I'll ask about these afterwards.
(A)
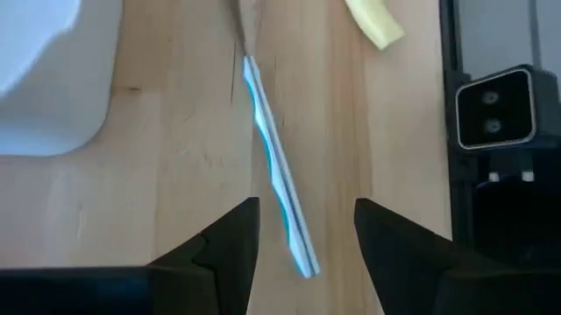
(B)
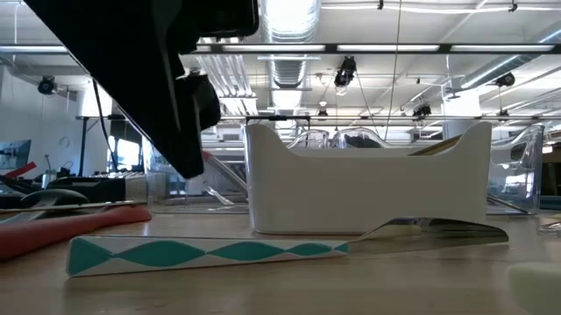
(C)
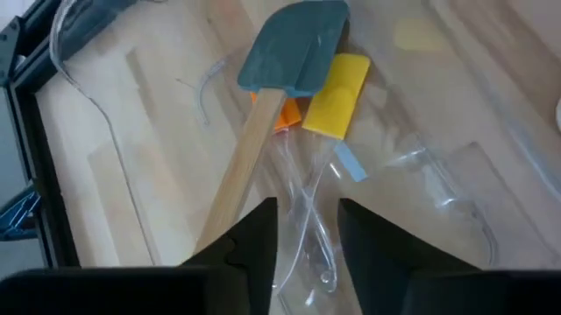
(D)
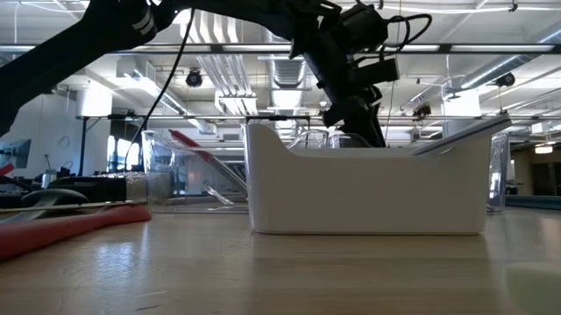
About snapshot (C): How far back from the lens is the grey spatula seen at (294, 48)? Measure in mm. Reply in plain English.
I'd estimate 186mm.

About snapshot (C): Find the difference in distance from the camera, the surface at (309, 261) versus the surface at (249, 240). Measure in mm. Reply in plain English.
Approximately 132mm.

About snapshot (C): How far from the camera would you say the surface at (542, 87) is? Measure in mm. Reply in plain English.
Its depth is about 161mm.

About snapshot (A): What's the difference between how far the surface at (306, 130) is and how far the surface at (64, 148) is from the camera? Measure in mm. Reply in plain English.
47mm, approximately.

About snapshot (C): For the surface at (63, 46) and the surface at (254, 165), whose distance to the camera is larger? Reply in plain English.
The surface at (63, 46), it's more distant.

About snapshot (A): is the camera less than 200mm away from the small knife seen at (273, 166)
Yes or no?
yes

